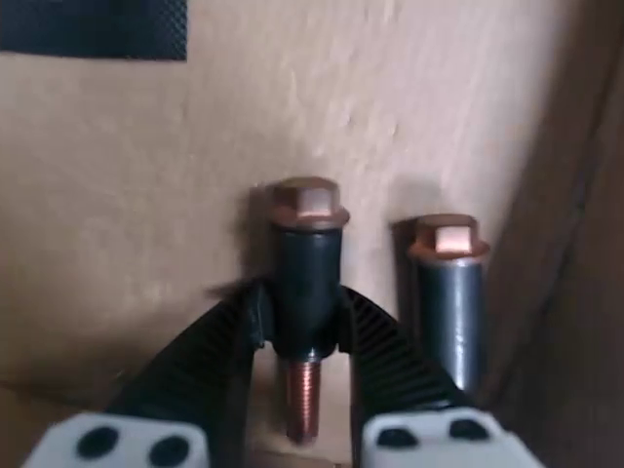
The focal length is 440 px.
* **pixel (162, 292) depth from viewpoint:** 0.13 metres
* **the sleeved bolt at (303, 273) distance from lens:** 0.11 metres
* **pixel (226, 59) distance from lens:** 0.12 metres
